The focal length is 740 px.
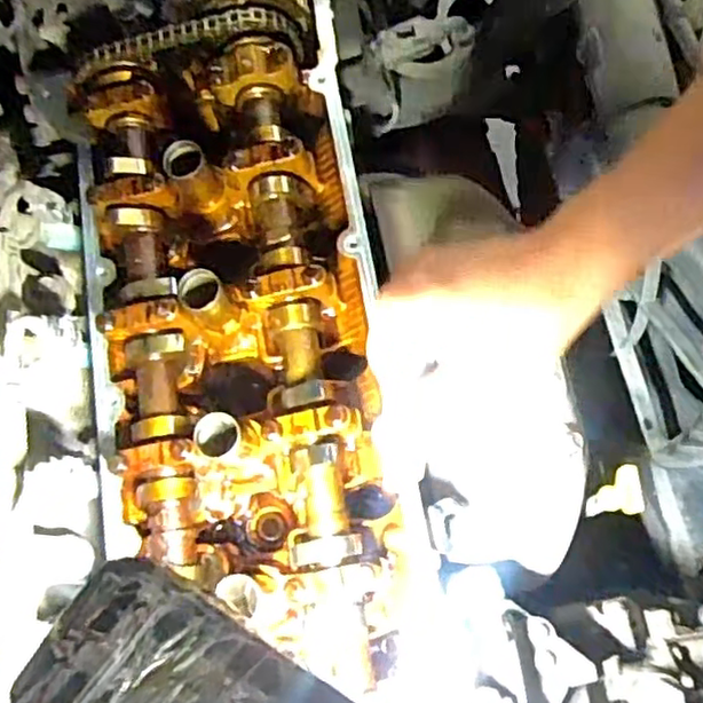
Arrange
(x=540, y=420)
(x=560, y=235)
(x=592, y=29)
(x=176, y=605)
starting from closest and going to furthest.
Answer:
1. (x=176, y=605)
2. (x=560, y=235)
3. (x=592, y=29)
4. (x=540, y=420)

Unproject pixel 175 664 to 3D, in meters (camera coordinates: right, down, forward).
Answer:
(-0.051, 0.091, 0.215)

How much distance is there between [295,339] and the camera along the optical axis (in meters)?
0.46

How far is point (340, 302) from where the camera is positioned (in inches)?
19.52

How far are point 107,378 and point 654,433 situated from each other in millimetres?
439

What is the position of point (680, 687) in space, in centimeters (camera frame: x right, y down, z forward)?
(19.2, 19.6, 42.2)

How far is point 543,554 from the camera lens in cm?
49.5

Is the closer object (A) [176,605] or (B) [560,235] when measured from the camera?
(A) [176,605]

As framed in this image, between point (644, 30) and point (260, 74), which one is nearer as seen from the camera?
point (644, 30)

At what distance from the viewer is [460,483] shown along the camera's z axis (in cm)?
49.8

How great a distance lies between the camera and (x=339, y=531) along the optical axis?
42.8 centimetres

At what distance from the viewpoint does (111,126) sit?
53.2 cm

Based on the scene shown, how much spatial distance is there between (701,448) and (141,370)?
43.1cm

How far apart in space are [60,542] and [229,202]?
25.0cm

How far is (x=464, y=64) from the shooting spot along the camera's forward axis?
0.55 m

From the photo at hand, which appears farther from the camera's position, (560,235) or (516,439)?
(516,439)

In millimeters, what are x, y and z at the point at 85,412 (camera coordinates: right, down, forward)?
(-190, 44, 539)

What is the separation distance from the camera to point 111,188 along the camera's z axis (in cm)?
50.7

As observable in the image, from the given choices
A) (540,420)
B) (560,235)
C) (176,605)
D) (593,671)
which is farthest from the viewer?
(540,420)

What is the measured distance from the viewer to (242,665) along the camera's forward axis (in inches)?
8.61

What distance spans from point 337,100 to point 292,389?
0.692 feet

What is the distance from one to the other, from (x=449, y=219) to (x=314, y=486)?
9.15 inches

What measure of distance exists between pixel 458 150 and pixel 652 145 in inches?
30.09
